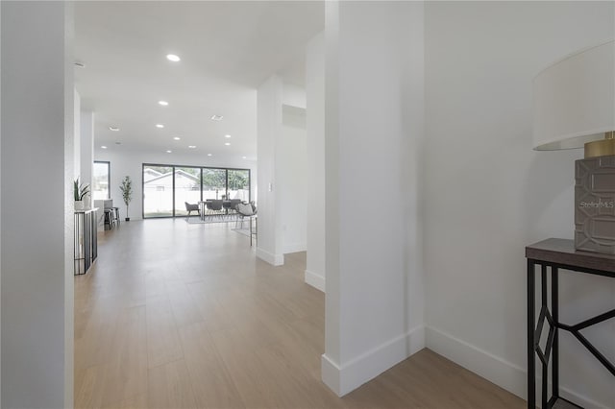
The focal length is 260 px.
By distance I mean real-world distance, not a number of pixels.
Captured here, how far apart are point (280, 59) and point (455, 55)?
7.54 feet

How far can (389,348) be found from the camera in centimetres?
148

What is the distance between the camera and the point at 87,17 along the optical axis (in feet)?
8.01

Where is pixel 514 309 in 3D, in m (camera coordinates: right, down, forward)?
(1.05, 0.53, 1.29)

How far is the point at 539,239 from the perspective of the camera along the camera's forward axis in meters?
1.21

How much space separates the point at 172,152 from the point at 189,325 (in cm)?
998

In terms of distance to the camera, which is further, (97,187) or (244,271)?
(97,187)

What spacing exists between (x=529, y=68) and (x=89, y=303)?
359cm

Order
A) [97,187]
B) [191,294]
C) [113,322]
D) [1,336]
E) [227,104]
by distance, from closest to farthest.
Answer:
[1,336], [113,322], [191,294], [227,104], [97,187]

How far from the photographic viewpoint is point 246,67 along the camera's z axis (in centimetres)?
343

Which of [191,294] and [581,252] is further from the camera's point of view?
[191,294]

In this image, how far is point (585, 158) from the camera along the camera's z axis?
0.92 metres

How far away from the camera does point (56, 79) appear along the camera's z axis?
71 centimetres

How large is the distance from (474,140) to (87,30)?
3.70 meters

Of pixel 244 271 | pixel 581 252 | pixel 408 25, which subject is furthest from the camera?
pixel 244 271

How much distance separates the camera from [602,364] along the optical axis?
1.05 meters

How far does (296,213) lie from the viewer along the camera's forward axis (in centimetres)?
461

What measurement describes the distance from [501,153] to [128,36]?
3.59 m

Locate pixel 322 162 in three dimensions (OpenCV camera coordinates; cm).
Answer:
(16, -46, 279)

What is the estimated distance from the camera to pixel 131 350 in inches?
63.5

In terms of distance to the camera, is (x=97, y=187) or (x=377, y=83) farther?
(x=97, y=187)

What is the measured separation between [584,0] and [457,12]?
1.95 ft

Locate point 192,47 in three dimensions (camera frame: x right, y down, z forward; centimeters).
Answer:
(-132, -180, 293)
